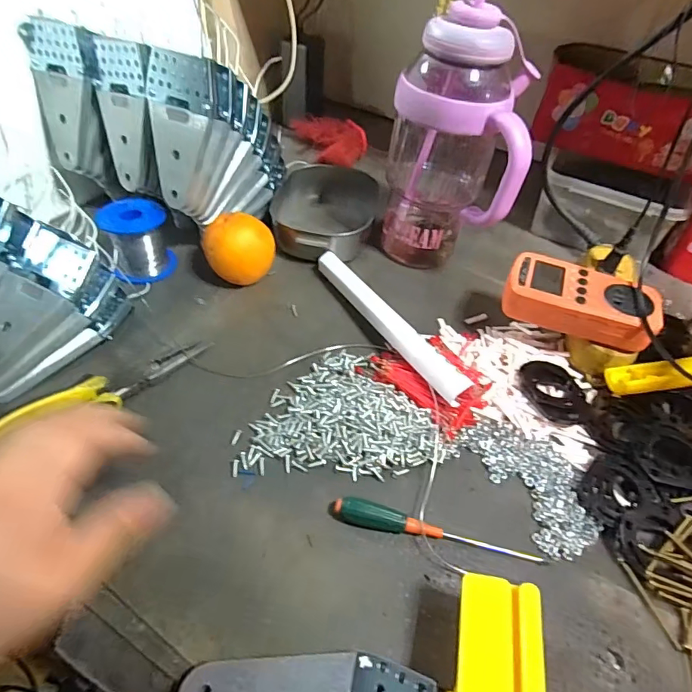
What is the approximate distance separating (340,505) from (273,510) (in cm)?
5.0

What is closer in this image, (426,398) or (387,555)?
(387,555)

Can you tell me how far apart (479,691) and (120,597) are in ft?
0.71

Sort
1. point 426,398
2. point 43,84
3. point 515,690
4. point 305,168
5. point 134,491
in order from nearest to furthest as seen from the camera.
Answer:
point 515,690 → point 134,491 → point 426,398 → point 43,84 → point 305,168

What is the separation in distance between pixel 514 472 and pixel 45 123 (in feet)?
1.92

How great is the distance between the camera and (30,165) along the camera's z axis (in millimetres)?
506

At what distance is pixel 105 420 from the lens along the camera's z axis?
0.26 m

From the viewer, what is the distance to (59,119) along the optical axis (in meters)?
0.49

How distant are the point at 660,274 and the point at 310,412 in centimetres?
47.2

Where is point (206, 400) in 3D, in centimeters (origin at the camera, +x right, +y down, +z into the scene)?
(-11.9, 4.7, 39.6)

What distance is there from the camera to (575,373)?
17.01 inches

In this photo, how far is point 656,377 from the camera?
0.40 meters

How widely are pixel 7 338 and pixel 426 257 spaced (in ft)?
1.36

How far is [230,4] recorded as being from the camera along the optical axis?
2.062ft

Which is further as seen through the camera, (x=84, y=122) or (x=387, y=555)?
(x=84, y=122)

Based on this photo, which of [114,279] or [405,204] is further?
[405,204]

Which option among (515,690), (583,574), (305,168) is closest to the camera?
(515,690)

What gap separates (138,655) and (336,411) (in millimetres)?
205

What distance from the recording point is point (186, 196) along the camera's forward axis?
0.46 metres

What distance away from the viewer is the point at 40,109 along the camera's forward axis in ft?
1.65

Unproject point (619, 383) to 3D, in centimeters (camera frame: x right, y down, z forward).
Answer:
(23.5, 3.2, 40.0)

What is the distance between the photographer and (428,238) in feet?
1.66

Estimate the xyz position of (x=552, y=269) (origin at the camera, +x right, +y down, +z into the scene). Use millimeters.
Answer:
(192, -71, 432)
